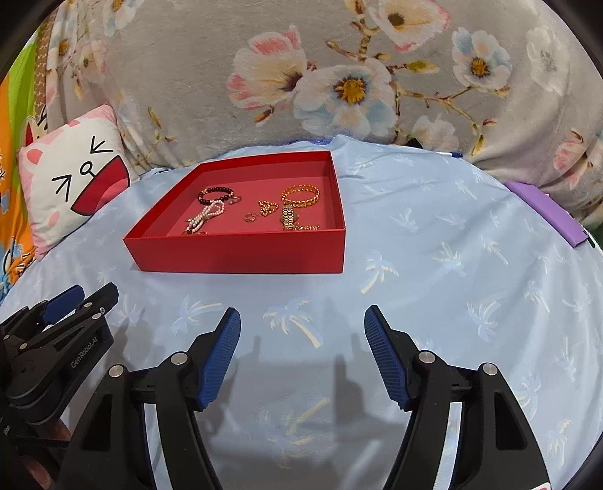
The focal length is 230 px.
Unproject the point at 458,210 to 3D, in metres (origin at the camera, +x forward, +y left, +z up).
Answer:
(0.295, -0.238, 0.066)

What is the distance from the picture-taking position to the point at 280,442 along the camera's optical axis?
0.10 meters

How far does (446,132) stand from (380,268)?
0.44 metres

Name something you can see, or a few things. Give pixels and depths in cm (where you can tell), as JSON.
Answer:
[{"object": "shallow red box", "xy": [234, 253], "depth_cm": 20.7}, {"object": "gold bangle", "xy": [300, 196]}, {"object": "gold watch-style band", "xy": [288, 219]}, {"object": "pearl strand", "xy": [204, 219]}, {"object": "white cartoon-face cushion", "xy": [72, 181]}, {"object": "dark beaded bracelet", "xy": [215, 196]}]

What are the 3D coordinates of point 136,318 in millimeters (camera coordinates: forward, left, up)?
(180, 164, -64)

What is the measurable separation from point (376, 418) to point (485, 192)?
442 mm

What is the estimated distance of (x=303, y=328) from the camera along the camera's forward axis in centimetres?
17.3

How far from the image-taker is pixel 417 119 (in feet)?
1.36

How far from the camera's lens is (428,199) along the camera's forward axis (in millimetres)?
310

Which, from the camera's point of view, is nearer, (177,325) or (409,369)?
(409,369)

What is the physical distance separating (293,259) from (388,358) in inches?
5.52

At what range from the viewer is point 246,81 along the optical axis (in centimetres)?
38.4

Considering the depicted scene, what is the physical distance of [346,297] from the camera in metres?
0.19

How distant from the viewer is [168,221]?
29.6 centimetres

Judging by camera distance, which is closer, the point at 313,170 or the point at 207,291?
the point at 207,291

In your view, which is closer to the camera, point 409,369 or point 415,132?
point 409,369

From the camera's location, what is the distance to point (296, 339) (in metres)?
0.17

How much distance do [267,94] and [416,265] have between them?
0.45 meters
